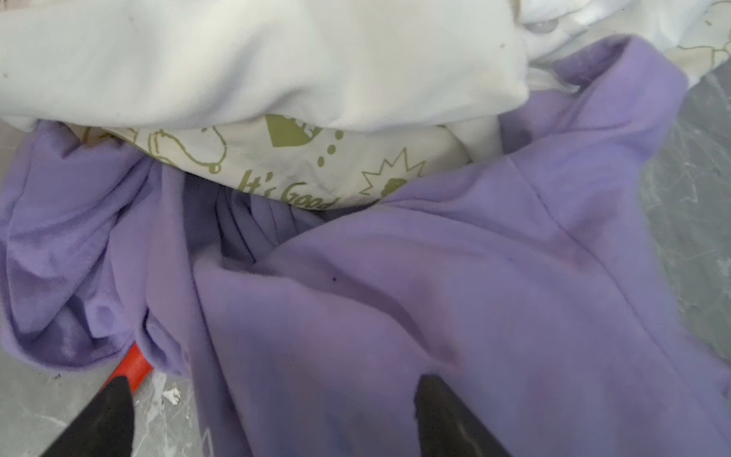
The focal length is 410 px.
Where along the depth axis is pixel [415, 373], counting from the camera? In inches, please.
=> 5.1
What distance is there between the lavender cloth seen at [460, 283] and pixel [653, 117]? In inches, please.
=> 3.2
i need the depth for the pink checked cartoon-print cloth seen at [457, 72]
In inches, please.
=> not in the image
